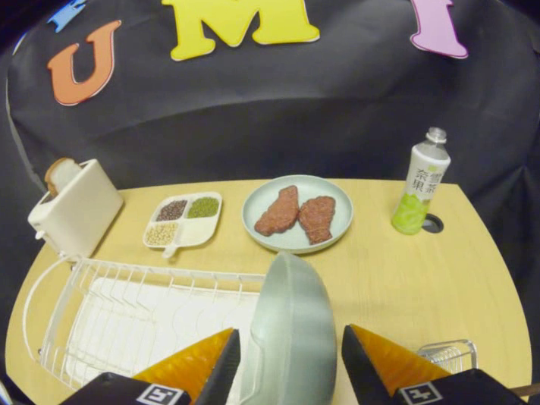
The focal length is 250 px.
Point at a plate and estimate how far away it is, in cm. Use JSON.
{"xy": [289, 240], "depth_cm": 44.2}
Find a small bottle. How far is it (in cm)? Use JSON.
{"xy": [431, 157], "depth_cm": 29.7}
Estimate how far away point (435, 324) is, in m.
0.291
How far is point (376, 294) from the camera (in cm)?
34.6
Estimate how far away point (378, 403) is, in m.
0.071
